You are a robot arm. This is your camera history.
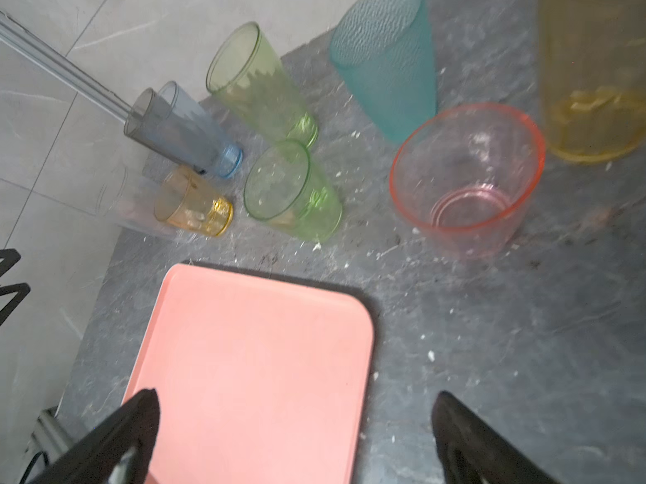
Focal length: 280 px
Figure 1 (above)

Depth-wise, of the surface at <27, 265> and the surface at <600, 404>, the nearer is the surface at <600, 404>.
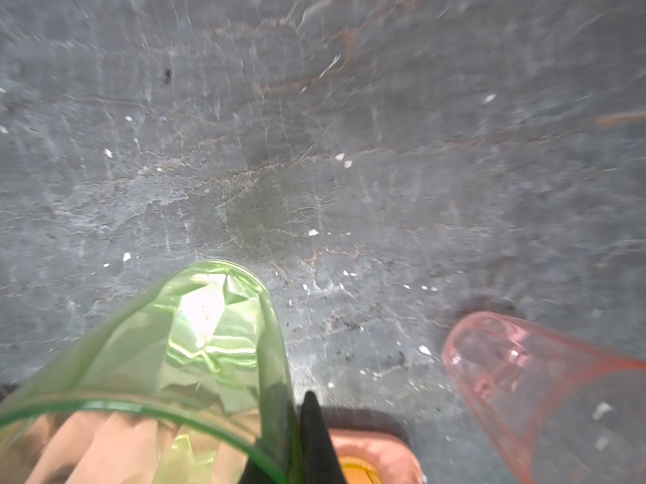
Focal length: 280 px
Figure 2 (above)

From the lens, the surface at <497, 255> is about 22.4 cm away.
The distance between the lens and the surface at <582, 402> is 13.6 cm.
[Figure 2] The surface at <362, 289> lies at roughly 21.4 cm from the camera.
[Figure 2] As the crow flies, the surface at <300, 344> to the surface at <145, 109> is 19.4 cm.
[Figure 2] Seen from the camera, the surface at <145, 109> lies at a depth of 18.1 cm.
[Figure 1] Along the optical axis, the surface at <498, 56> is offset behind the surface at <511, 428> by 9.6 cm.
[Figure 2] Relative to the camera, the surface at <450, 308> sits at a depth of 22.5 cm.
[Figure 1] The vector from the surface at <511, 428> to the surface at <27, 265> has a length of 87.8 cm.
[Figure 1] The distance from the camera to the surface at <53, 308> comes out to 60.2 cm.
